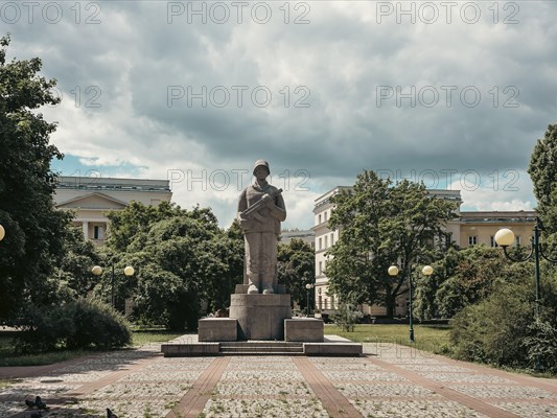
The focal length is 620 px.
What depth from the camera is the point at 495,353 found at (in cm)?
1706

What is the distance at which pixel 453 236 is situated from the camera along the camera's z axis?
74.6 m

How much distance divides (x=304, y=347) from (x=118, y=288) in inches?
790

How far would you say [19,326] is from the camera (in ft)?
67.1

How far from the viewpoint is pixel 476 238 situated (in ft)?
246

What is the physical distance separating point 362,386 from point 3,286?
1309 cm

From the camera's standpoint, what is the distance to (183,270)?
37.0 metres

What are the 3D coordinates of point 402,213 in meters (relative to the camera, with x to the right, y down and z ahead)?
(10.98, 0.42, 54.76)

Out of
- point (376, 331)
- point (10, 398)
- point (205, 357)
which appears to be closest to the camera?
point (10, 398)

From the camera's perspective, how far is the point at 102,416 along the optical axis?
922 centimetres

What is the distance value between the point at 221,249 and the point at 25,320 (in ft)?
66.7

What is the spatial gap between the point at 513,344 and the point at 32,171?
53.9ft

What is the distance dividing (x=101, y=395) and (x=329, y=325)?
37.3 metres

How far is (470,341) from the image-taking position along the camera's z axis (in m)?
18.7

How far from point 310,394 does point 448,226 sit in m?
66.2

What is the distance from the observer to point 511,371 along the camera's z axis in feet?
52.6

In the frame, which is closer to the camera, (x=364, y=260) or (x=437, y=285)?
(x=437, y=285)

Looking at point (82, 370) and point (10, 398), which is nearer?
point (10, 398)

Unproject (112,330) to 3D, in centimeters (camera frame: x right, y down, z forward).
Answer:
(-599, 439, 2218)

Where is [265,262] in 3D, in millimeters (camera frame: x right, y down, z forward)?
(-424, 1819, 20871)

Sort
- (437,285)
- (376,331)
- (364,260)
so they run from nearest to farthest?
1. (376,331)
2. (437,285)
3. (364,260)

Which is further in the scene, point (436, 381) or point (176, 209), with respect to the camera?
point (176, 209)

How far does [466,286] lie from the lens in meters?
40.3
